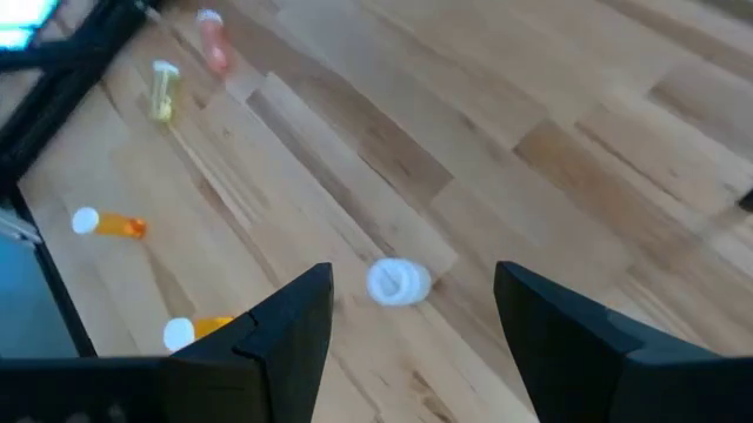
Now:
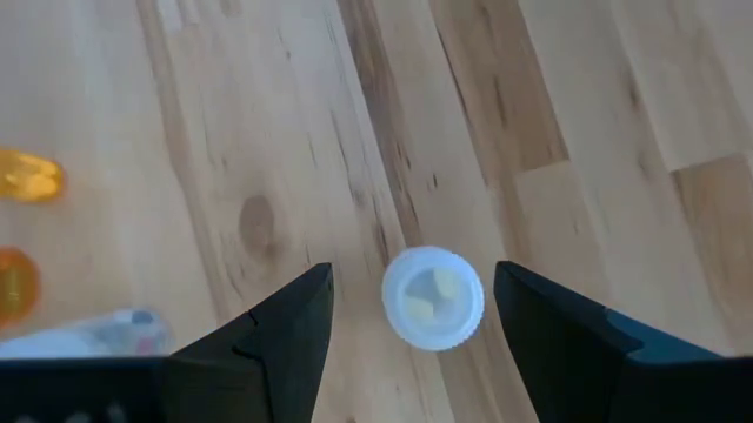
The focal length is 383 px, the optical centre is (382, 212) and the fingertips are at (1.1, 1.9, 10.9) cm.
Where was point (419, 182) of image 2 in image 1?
[387, 233]
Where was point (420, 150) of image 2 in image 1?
[379, 216]
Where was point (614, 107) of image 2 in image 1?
[463, 137]
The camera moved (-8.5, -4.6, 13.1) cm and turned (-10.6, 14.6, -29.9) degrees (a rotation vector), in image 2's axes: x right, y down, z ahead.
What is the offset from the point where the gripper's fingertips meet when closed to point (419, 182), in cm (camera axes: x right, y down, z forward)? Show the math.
In image 1: (387, 233)
Lens distortion: small
Without the rotation = (387, 233) rotated by (10.6, -14.6, 29.9) degrees = (298, 138)
Parallax in x = 298 − 419 = -121 px
Pixels from centre = 298 − 382 = -84 px
Depth = (focal length × move right − pixels from centre × move ahead) ÷ parallax = (383 × (-8.5) − (-84) × 13.1) ÷ (-121) = (-3255.5 − (-1100.4)) ÷ (-121) = -2155.1 ÷ (-121) = 17.8 cm
Right of the camera = (x − centre x) × depth ÷ focal length = (419 − 382) × 17.8 ÷ 383 = 1.7 cm
Down from the camera = (y − centre y) × depth ÷ focal length = (182 − 212) × 17.8 ÷ 383 = -1.4 cm
From the fingertips = (right, down, depth) − fingertips = (1.7, -1.4, 17.8) − (1.1, 1.9, 10.9) = (0.6, -3.3, 6.9) cm
Between the fingers? no
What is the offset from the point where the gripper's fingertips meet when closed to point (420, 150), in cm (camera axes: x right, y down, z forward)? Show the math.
In image 1: (379, 216)
Lens distortion: small
Without the rotation = (379, 216) rotated by (10.6, -14.6, 29.9) degrees = (300, 118)
Parallax in x = 300 − 420 = -120 px
Pixels from centre = 300 − 382 = -82 px
Depth = (focal length × move right − pixels from centre × move ahead) ÷ parallax = (383 × (-8.5) − (-82) × 13.1) ÷ (-120) = (-3255.5 − (-1074.2)) ÷ (-120) = -2181.3 ÷ (-120) = 18.2 cm
Right of the camera = (x − centre x) × depth ÷ focal length = (420 − 382) × 18.2 ÷ 383 = 1.8 cm
Down from the camera = (y − centre y) × depth ÷ focal length = (150 − 212) × 18.2 ÷ 383 = -2.9 cm
From the fingertips = (right, down, depth) − fingertips = (1.8, -2.9, 18.2) − (1.1, 1.9, 10.9) = (0.7, -4.8, 7.3) cm
Between the fingers? no
